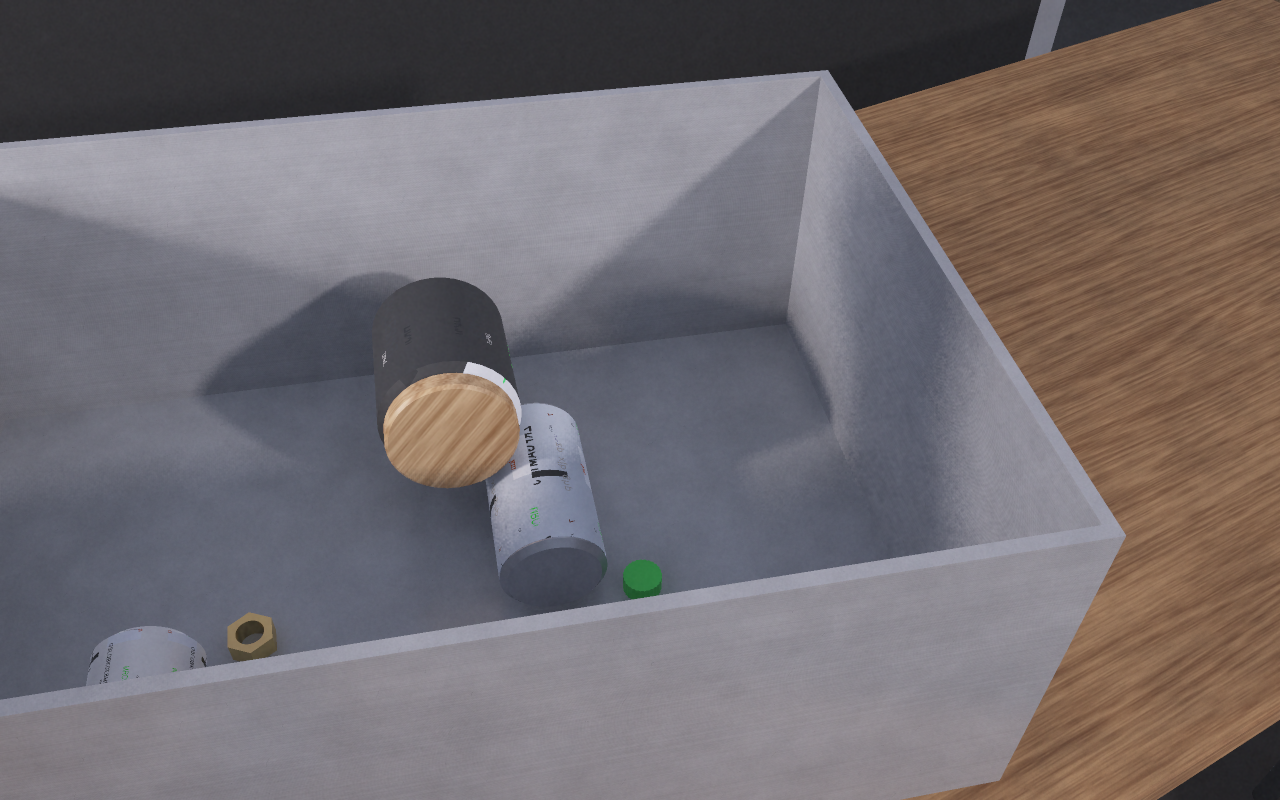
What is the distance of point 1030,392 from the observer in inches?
20.91

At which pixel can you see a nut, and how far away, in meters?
(250, 628), 0.678 meters

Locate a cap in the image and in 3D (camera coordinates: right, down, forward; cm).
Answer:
(642, 579), at (0.2, 11.2, 70.1)

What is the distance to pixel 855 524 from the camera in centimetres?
75.0

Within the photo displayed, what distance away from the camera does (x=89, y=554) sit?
723 mm

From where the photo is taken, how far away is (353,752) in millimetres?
469

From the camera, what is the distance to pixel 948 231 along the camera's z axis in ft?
3.252

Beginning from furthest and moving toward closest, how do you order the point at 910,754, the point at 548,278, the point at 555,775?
the point at 548,278
the point at 910,754
the point at 555,775

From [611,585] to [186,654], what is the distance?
252mm

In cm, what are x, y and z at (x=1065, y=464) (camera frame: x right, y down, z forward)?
(19.0, 2.9, 49.9)

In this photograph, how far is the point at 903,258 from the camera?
646mm

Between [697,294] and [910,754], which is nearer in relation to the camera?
[910,754]

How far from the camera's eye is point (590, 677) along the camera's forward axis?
0.465 meters

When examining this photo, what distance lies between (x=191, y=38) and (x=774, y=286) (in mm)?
635

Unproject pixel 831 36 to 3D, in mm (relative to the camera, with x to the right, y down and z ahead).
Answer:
(255, -484, 1490)

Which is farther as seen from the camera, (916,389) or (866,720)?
(916,389)

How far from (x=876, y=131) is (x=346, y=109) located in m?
0.563

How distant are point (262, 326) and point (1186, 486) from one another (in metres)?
0.660

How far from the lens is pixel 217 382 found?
82.1cm
